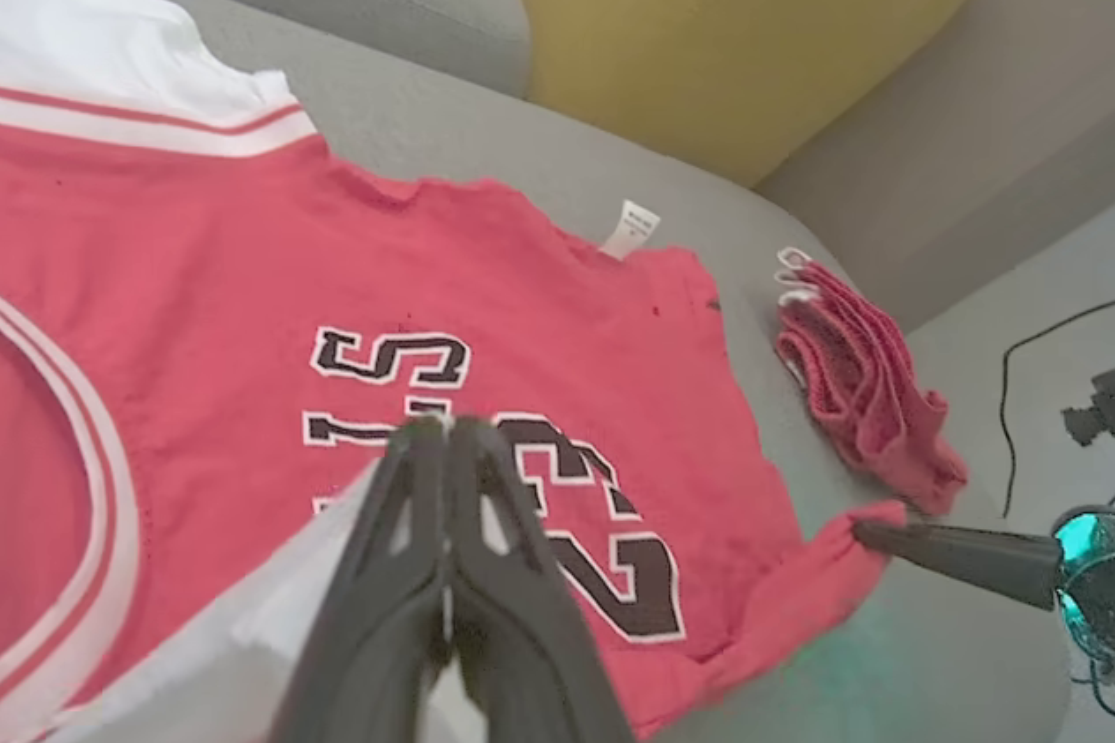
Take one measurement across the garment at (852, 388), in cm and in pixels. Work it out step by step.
True size ≈ 6.9 cm
Edges: (811, 416), (910, 351)
Size in the image = sqrt((910 - 811)^2 + (416 - 351)^2) = 118 px
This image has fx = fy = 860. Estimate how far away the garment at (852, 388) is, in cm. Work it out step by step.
Depth = focal length * true size / size in the image = 860 * 6.9 / 118 = 50.3 cm
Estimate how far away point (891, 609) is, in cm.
49.0
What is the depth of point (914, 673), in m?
0.478
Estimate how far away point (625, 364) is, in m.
0.427
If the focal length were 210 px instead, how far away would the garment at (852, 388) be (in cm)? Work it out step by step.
Depth = focal length * true size / size in the image = 210 * 6.9 / 118 = 12.3 cm
